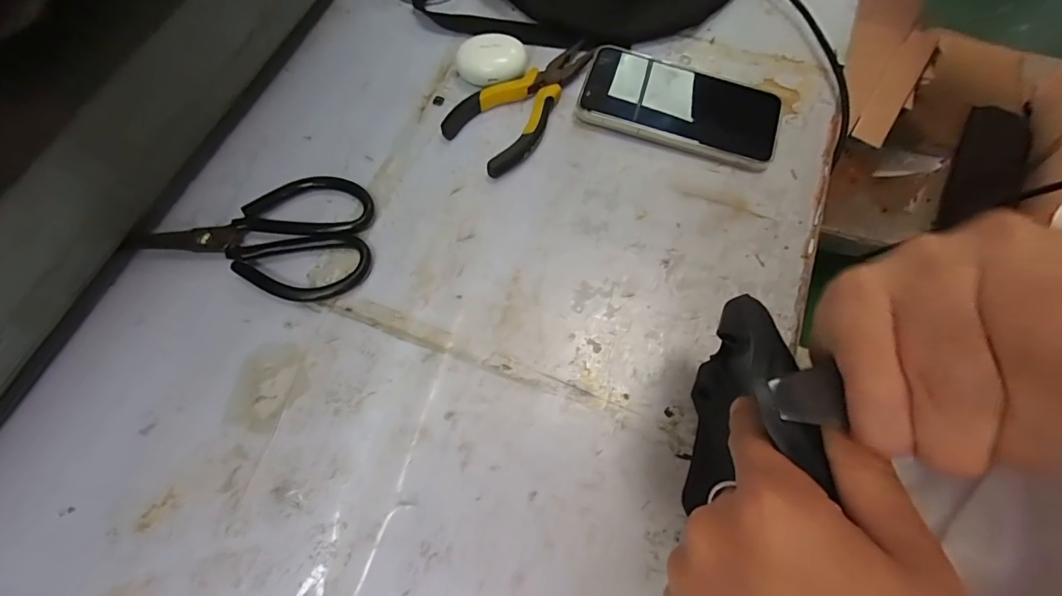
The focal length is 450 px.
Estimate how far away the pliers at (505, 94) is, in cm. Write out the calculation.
Opposite edges: (443, 135), (594, 50)
Physical span across the view: about 14.6 cm
Span in pixels = sqrt((594 - 443)^2 + (135 - 50)^2) = 173 px
Distance = focal length * physical span / span in pixels = 450 * 14.6 / 173 = 38.0 cm
